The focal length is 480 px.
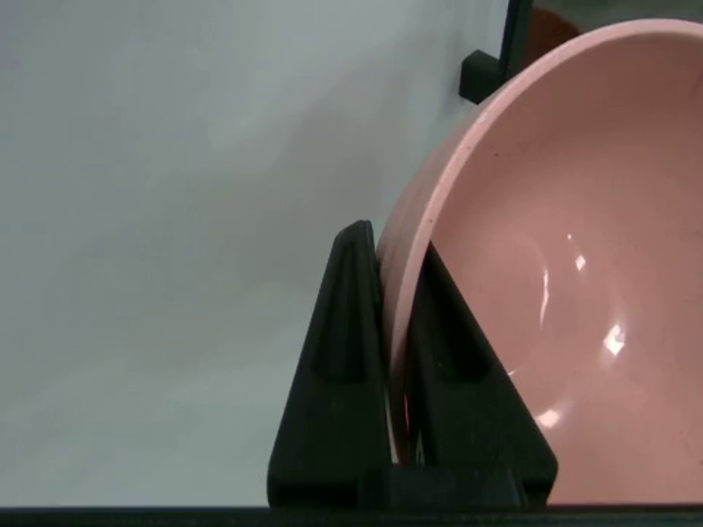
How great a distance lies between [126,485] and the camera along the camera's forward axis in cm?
18.8

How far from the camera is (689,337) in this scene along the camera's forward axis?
156 mm

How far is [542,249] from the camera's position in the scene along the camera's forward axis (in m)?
0.159

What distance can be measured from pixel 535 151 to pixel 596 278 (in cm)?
5.6

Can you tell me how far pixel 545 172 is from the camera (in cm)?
14.2

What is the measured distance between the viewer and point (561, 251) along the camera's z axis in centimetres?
16.0

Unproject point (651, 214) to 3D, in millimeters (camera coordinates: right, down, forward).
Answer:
(95, -15, 151)

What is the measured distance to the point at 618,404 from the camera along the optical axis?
159 millimetres

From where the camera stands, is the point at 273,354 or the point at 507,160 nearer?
the point at 507,160

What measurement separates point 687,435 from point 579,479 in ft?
0.124

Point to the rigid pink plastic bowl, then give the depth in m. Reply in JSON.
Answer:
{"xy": [614, 251], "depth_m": 0.160}

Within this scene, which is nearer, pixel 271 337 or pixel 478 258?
pixel 478 258

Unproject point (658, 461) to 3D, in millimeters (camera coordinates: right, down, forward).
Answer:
(97, 63, 149)

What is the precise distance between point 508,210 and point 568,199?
0.80 inches

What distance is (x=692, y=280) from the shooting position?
0.506ft

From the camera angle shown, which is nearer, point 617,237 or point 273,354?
point 617,237

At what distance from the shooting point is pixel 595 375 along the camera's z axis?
0.537ft

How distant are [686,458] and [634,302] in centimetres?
5.1
